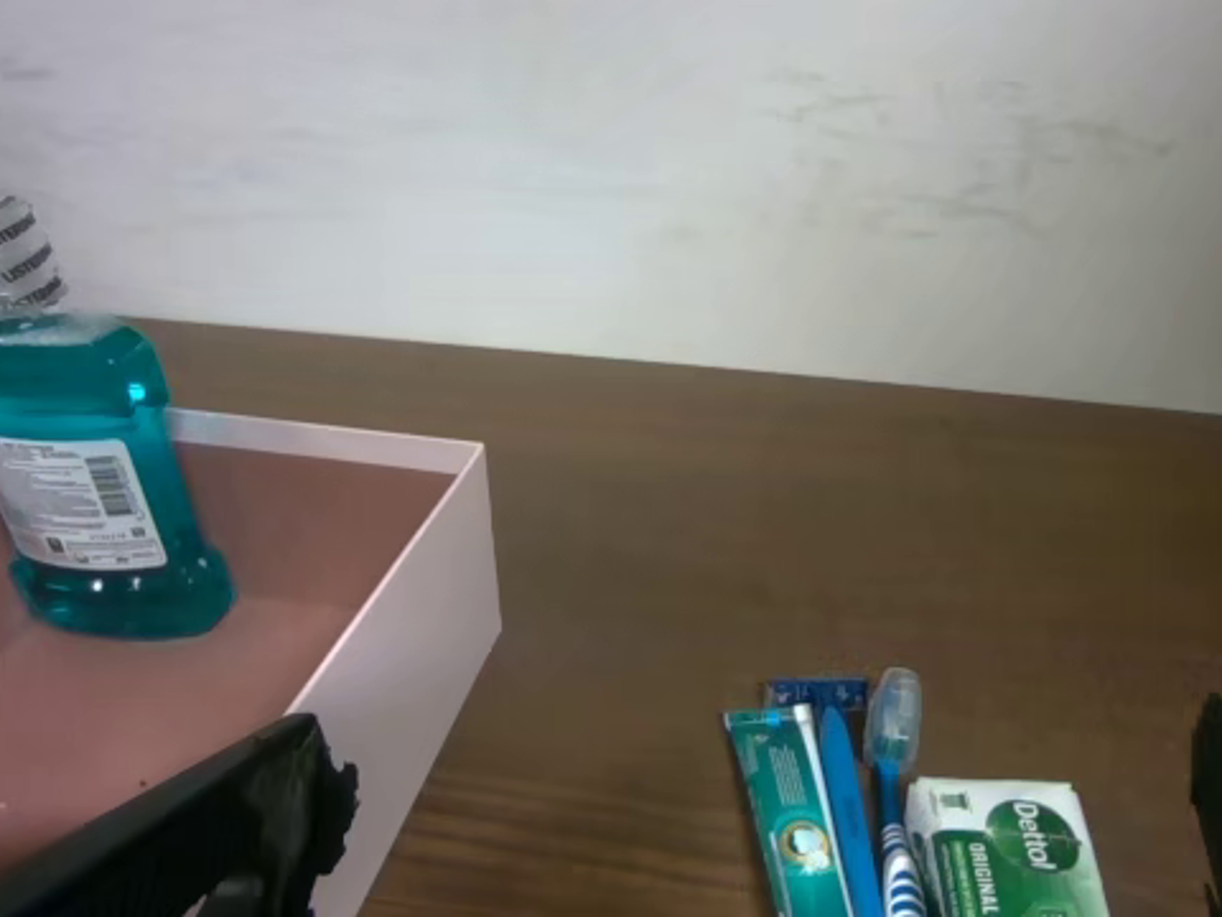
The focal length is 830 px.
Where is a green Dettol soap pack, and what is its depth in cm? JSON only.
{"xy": [999, 829], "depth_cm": 25.1}
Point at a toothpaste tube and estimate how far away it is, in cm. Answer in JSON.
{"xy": [772, 734], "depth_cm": 30.5}
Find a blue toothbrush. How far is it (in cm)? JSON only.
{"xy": [897, 701], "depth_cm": 30.6}
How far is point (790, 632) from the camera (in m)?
0.38
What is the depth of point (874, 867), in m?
0.25
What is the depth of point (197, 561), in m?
0.33
